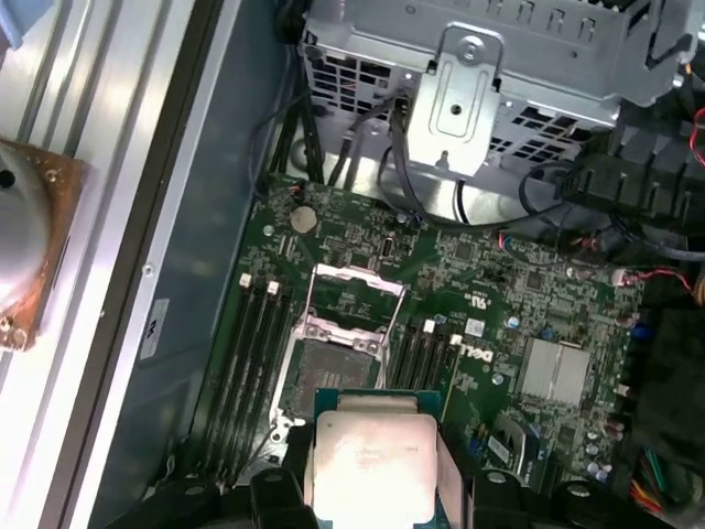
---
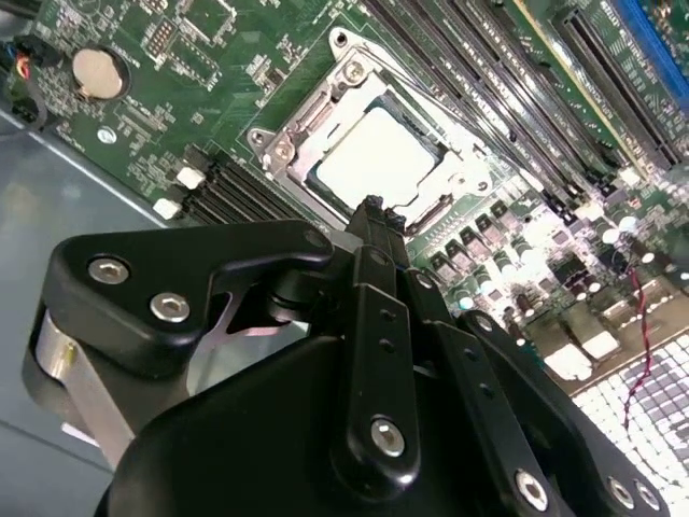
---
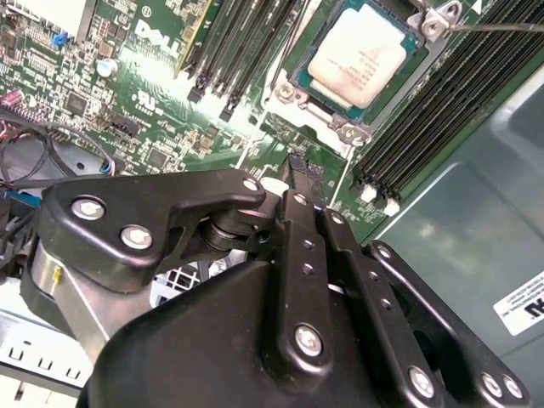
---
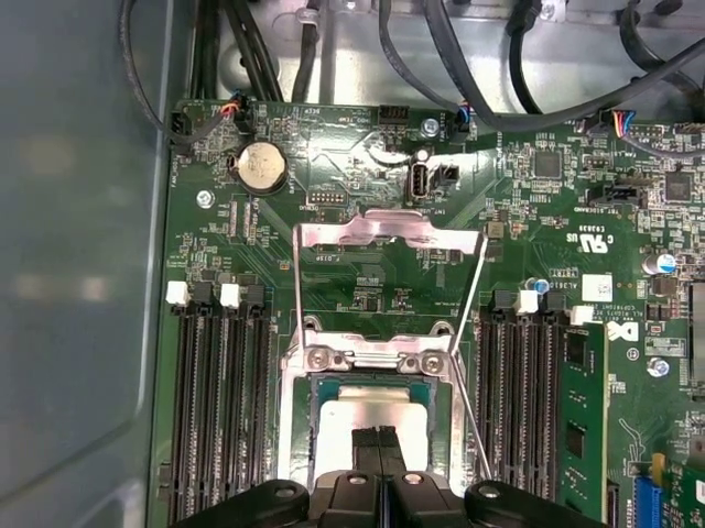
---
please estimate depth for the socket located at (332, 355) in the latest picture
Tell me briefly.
Roughly 176 mm.
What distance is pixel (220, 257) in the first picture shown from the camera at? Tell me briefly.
Close to 290 mm.
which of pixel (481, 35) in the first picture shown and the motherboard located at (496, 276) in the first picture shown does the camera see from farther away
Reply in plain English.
Farther: the motherboard located at (496, 276) in the first picture shown
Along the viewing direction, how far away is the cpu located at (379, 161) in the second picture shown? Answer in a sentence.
It's about 193 mm away.
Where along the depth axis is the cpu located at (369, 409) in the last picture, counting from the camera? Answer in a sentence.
It's about 172 mm away.
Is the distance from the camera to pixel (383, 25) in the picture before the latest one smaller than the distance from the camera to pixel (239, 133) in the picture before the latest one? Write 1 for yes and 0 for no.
1
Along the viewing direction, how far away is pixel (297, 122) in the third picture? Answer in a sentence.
It's roughly 200 mm from the lens.
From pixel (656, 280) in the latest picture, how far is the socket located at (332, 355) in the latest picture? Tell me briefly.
roughly 141 mm
